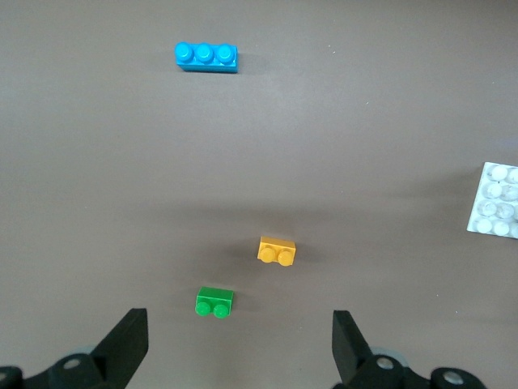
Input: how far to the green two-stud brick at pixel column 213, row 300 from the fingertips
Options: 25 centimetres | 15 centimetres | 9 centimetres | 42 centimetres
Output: 42 centimetres
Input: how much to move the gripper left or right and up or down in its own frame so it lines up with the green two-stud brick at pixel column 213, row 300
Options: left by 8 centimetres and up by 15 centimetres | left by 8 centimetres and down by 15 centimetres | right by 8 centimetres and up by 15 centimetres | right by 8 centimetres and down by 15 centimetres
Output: left by 8 centimetres and down by 15 centimetres
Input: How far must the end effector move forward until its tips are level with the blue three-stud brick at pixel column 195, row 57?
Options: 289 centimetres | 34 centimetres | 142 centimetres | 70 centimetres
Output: 34 centimetres
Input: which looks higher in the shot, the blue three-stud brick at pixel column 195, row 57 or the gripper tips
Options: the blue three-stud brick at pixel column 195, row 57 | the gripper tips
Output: the blue three-stud brick at pixel column 195, row 57
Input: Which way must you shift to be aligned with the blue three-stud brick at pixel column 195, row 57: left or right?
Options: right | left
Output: left
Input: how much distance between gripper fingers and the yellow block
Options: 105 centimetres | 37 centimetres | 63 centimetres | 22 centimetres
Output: 37 centimetres
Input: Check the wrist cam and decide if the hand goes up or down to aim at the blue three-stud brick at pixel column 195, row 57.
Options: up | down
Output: up
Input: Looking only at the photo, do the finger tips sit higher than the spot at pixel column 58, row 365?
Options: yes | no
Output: yes
